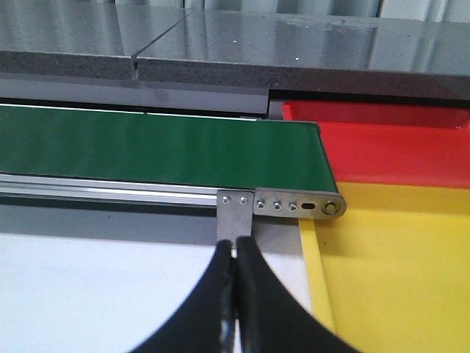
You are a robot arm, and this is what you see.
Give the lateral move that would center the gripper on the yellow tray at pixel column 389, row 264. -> Right by 0.142 metres.
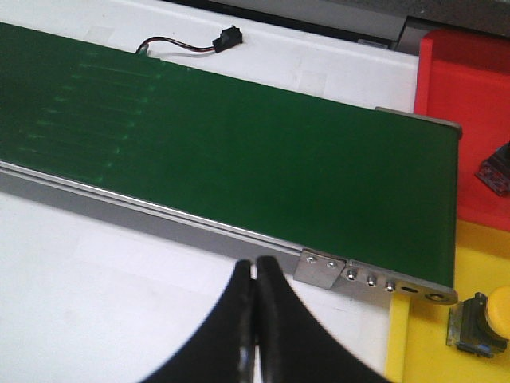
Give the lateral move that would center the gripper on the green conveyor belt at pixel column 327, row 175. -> Right by 0.058 metres.
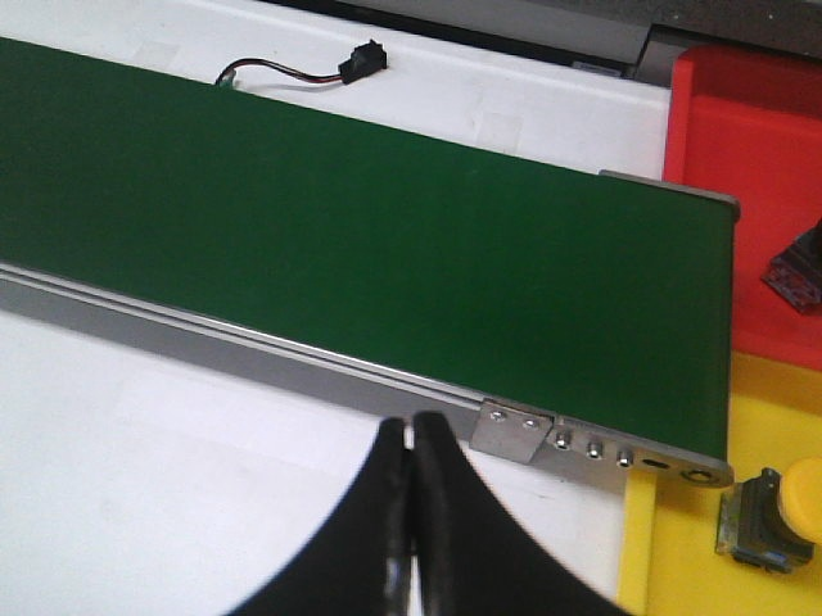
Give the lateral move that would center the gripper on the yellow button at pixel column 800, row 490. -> Right by 0.161 metres.
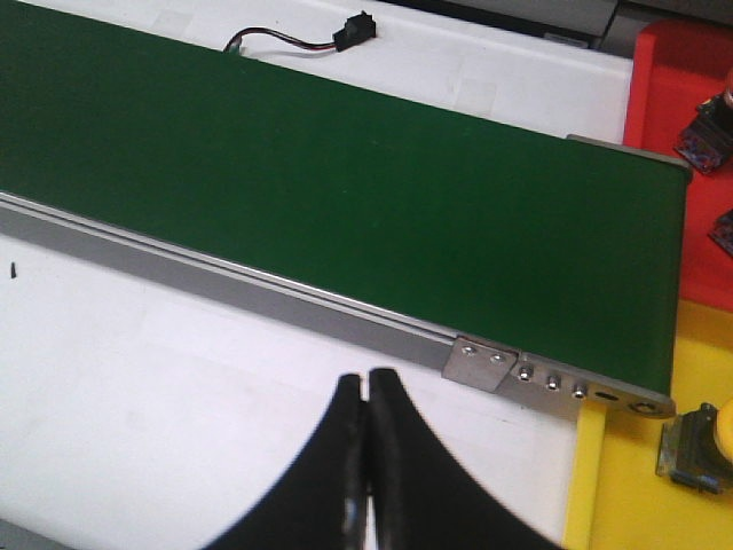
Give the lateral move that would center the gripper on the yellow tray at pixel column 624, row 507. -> Right by 0.145 metres.
